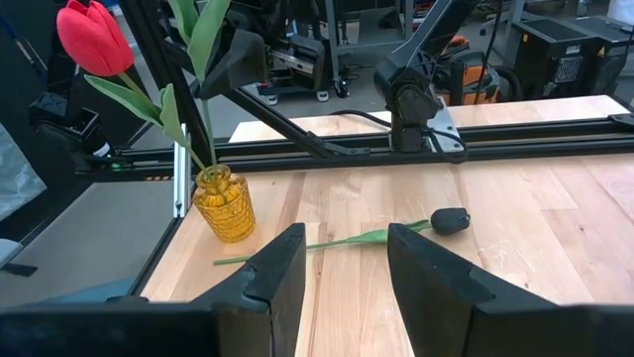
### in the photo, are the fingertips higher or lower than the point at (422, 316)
higher

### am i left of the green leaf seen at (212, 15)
no

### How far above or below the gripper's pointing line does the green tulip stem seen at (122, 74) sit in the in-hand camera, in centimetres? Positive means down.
-4.6

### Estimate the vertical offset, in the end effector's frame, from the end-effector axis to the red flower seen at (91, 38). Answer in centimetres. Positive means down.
-6.9

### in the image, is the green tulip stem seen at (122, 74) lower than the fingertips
no

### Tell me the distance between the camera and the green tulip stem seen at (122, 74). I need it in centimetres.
23.0

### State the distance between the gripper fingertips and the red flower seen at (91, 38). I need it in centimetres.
21.1

